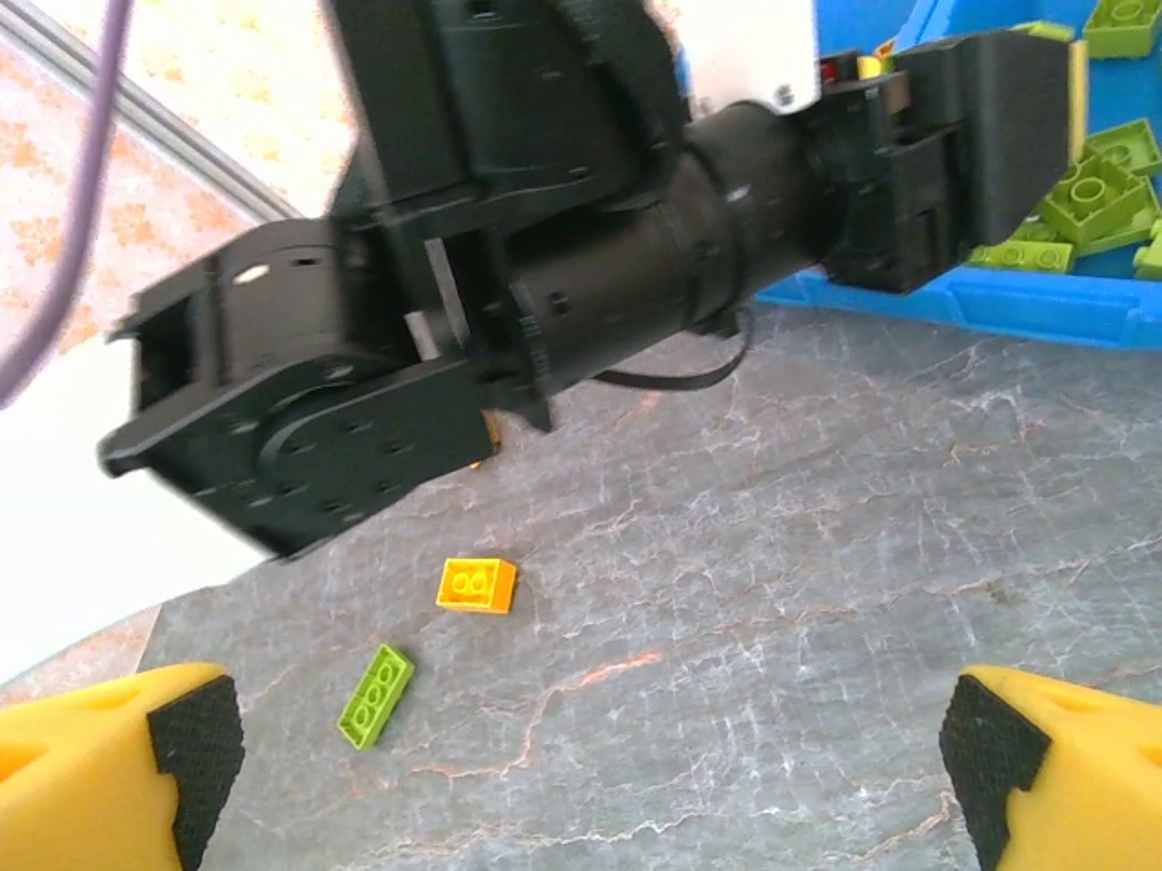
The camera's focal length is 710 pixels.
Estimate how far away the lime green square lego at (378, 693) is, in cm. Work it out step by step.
Physical size ≈ 6.7 cm
Endpoints: (350, 743), (400, 654)
Size in the image = √((400 - 350)² + (743 - 654)²) = 102 px
Depth = focal length · physical size / size in the image = 710 · 6.7 / 102 = 46.6 cm
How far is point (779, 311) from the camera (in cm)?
45.4
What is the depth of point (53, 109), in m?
0.75
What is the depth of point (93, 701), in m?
0.08
